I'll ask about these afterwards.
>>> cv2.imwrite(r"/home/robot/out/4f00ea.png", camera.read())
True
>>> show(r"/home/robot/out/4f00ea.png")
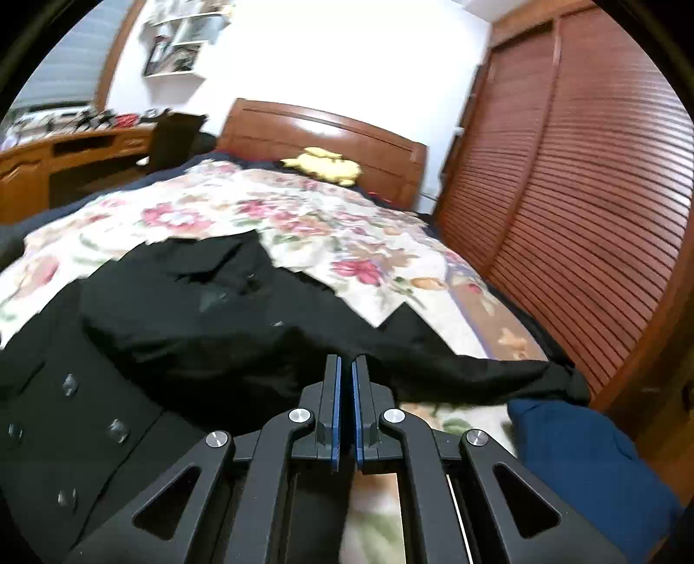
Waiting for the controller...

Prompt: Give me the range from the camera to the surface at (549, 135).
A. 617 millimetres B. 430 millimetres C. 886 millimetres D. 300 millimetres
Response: A

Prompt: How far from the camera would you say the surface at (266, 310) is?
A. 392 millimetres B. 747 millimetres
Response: A

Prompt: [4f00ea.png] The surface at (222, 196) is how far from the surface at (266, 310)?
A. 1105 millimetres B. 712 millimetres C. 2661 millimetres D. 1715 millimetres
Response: B

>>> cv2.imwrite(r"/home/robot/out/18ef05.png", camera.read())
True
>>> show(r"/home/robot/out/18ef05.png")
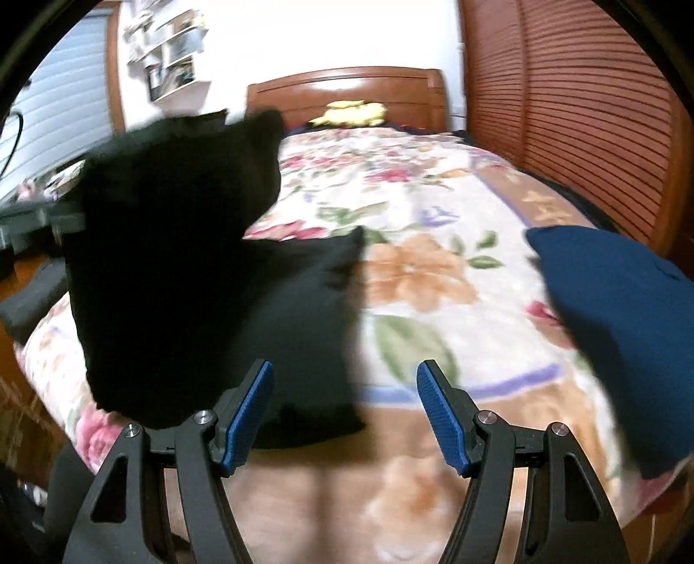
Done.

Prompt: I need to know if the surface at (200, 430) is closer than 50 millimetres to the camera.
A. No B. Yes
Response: A

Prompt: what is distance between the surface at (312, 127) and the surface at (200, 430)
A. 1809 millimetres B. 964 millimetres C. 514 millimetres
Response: A

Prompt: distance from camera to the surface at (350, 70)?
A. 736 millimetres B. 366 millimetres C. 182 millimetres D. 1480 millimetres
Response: D

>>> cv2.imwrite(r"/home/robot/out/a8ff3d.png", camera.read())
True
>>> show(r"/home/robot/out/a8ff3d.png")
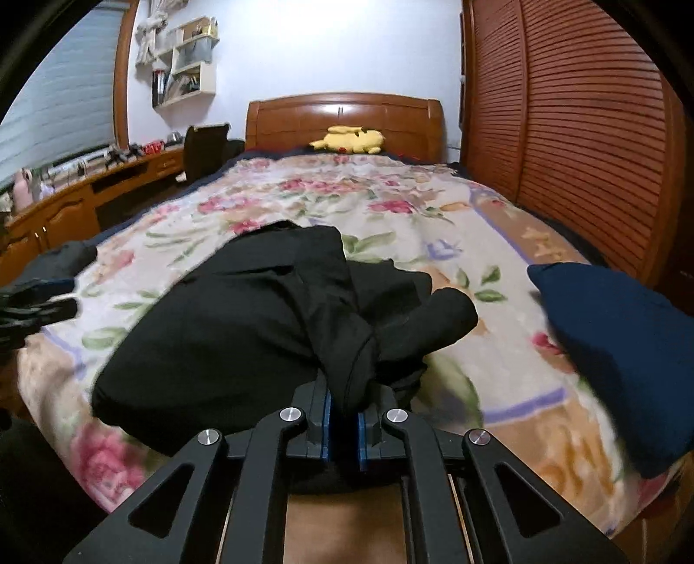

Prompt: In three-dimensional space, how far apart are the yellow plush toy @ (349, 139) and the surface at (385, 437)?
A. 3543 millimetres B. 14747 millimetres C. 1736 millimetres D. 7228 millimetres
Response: C

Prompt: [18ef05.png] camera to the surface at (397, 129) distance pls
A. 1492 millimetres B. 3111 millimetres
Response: A

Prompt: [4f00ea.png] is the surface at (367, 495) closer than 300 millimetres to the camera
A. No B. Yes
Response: B

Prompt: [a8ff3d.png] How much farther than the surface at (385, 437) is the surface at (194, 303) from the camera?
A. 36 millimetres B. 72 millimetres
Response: B

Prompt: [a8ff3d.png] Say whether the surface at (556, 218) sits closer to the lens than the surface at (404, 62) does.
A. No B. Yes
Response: B

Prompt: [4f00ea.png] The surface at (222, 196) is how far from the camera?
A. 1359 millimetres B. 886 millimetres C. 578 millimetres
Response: B

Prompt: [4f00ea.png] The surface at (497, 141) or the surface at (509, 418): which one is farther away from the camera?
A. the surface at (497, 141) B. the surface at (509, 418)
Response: A

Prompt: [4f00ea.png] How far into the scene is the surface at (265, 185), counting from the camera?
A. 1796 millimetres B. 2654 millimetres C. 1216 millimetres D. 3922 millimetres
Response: C

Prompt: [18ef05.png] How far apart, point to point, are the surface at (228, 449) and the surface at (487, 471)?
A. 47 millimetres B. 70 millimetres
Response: B

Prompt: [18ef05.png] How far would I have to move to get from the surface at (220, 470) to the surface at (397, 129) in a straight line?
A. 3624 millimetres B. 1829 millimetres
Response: B

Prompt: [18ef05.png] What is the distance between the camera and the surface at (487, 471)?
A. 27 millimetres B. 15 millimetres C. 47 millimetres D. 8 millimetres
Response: C

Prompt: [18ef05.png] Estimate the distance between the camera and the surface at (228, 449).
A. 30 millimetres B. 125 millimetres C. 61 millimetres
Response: C

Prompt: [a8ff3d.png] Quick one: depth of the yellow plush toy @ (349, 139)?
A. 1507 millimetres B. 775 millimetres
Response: A

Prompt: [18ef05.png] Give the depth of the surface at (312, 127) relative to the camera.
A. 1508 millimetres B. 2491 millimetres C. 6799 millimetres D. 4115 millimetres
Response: A

